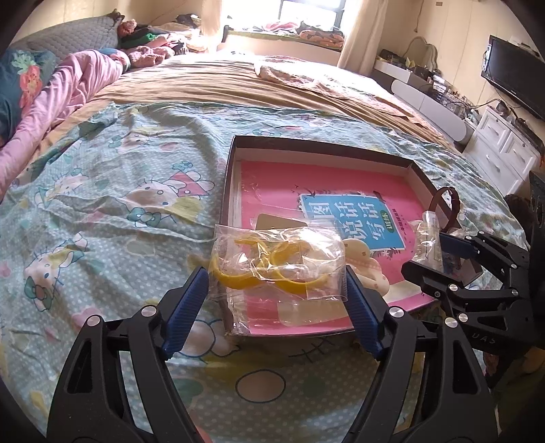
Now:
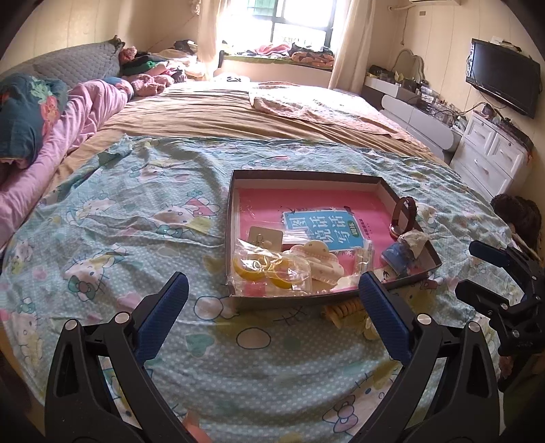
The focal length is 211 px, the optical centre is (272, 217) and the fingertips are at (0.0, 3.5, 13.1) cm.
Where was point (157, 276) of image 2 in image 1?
[122, 285]
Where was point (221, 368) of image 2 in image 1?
[215, 425]
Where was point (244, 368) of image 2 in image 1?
[248, 426]
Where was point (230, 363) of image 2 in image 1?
[228, 419]
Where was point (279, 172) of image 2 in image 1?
[292, 142]
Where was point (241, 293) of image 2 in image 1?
[241, 314]
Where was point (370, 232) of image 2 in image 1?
[406, 227]
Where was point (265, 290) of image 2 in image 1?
[277, 310]
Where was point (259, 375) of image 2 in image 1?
[269, 435]
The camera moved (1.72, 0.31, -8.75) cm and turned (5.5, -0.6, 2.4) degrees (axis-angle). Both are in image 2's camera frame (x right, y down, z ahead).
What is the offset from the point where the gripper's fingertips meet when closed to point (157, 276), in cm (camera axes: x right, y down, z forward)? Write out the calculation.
Match in image 1: (122, 285)
Lens distortion: too large to triangulate
Depth by eye ≈ 21.8 cm
Right of the camera ≈ -13.7 cm
Down from the camera ≈ 7.1 cm
Offset = (right, down, depth) - fingertips = (-13.7, 7.1, 21.8) - (0.0, 3.5, 13.1) = (-13.7, 3.6, 8.7) cm
Is that point where the fingertips would close? no
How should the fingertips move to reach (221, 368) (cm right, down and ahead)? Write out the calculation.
Match in image 1: (215, 425)
Lens distortion: too large to triangulate
Depth by eye ≈ 15.6 cm
Right of the camera ≈ -4.8 cm
Down from the camera ≈ 14.2 cm
Offset = (right, down, depth) - fingertips = (-4.8, 14.2, 15.6) - (0.0, 3.5, 13.1) = (-4.8, 10.7, 2.5) cm
Is that point where the fingertips would close? no
